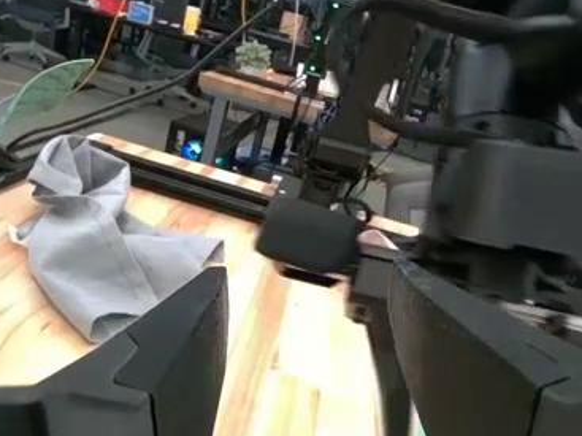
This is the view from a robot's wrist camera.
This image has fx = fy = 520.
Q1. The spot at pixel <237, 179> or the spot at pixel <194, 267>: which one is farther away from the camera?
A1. the spot at pixel <237, 179>

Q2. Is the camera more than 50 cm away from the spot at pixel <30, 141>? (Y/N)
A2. Y

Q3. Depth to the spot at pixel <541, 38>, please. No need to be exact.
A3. about 19 cm

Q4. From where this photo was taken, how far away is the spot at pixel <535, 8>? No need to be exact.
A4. about 19 cm

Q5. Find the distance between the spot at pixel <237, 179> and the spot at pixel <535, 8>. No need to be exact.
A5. about 66 cm

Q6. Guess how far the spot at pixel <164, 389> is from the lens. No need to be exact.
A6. about 6 cm

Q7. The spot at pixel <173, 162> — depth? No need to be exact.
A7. about 81 cm

